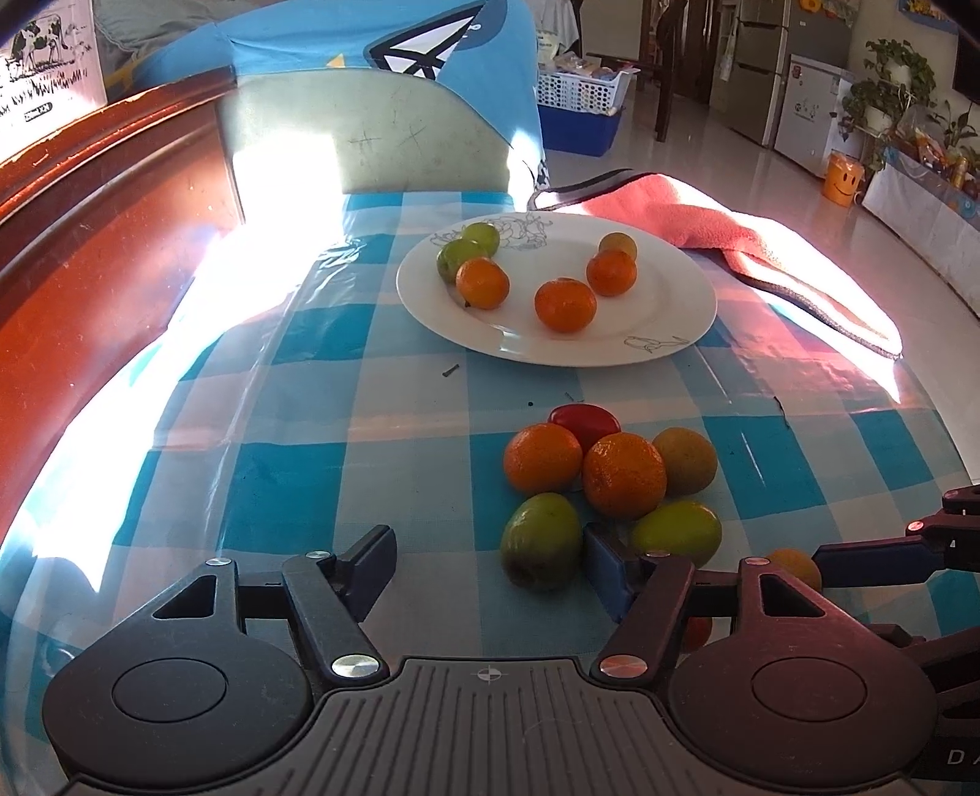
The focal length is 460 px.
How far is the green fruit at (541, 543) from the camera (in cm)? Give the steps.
True size ≈ 3.4 cm
Edge pixels: (541, 493), (541, 590)
Size in pixels = 590 − 493 = 97 px
Distance from the camera = focal length × true size ÷ size in pixels = 460 × 3.4 ÷ 97 = 16.1 cm
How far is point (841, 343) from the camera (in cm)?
26.6
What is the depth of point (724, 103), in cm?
255.9
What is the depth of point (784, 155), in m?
2.13
